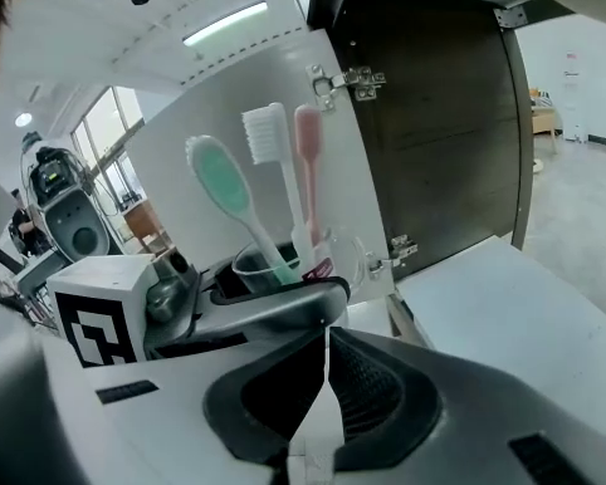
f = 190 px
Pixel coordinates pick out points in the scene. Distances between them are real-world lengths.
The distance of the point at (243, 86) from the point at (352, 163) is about 18.3cm.
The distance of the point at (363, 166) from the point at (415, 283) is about 25.6cm.
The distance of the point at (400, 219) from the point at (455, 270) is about 17.8cm.
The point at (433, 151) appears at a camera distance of 24.6cm.
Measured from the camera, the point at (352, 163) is 24.9cm away.
